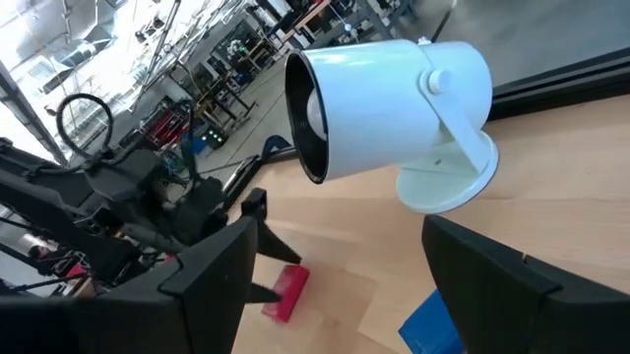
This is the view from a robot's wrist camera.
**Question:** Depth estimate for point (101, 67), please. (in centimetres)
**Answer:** 458 cm

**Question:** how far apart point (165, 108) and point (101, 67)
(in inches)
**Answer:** 39 in

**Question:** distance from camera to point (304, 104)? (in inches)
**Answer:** 12 in

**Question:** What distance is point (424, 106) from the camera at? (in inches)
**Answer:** 9 in

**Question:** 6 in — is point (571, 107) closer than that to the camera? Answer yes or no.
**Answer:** No

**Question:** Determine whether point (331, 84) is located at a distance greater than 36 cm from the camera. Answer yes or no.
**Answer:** No

